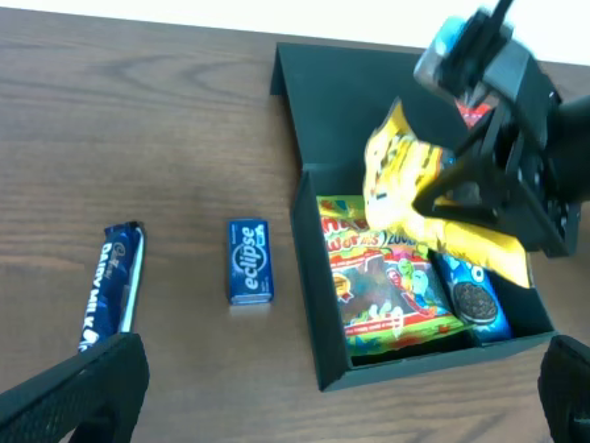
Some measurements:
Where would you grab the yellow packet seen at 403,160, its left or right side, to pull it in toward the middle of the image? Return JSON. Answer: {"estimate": "left"}
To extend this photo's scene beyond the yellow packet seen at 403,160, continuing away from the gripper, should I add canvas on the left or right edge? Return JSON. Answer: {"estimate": "right"}
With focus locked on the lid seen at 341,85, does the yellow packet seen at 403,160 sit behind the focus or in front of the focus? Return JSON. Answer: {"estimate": "in front of the focus"}
